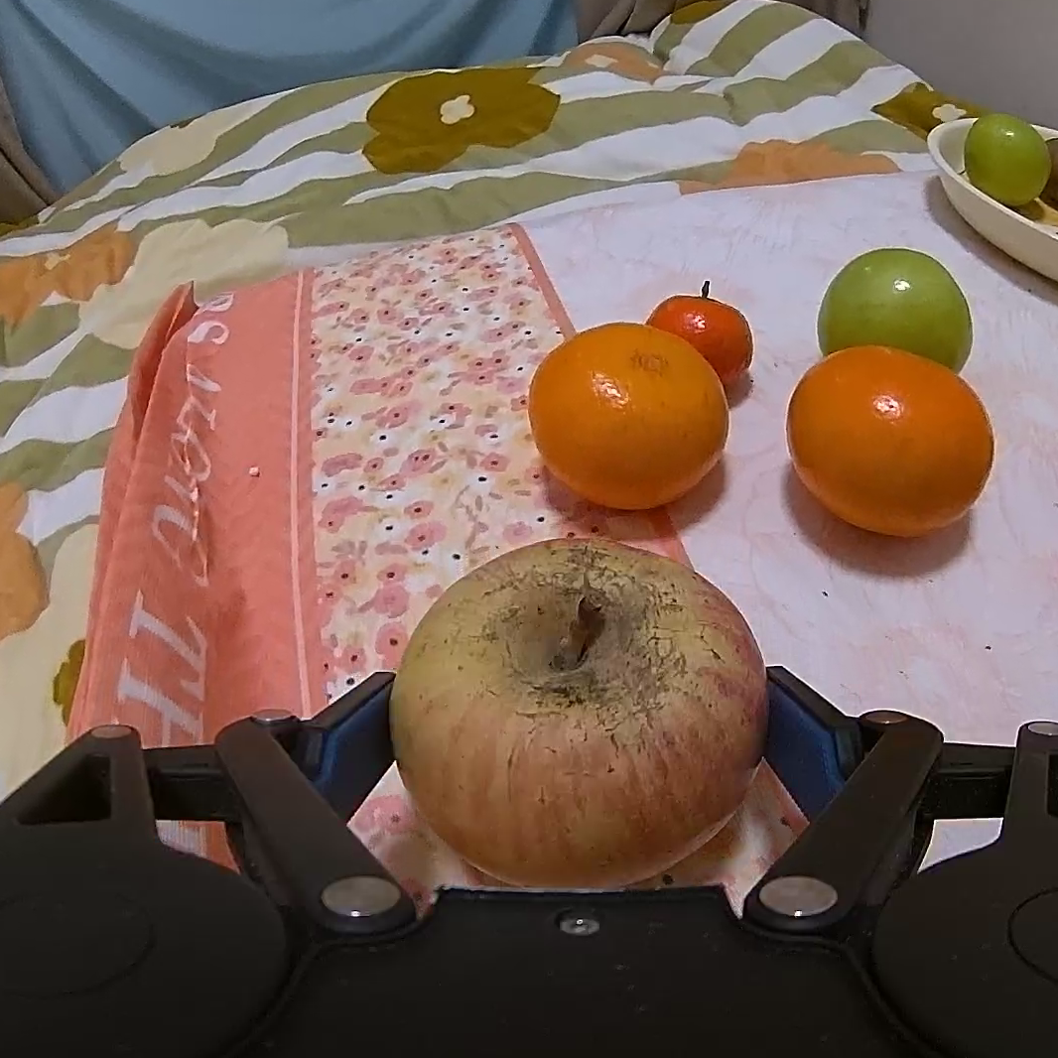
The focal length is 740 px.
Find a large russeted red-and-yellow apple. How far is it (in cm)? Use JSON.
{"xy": [580, 721], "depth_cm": 11.2}
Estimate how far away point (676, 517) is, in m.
0.224
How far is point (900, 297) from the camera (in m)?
0.218
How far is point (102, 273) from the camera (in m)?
0.726
